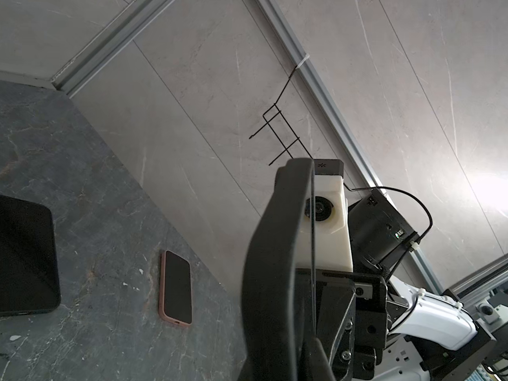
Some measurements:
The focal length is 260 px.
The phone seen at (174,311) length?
14.9cm

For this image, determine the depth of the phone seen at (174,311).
49.5cm

